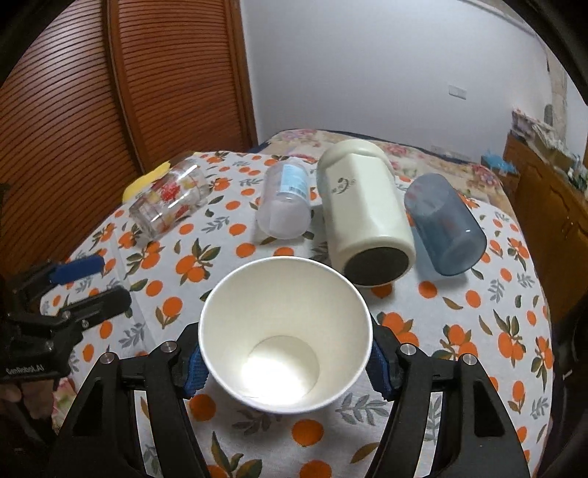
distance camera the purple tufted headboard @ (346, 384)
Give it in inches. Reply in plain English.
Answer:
There isn't a purple tufted headboard in this view.
Locate the frosted plastic cup with one point.
Answer:
(284, 209)
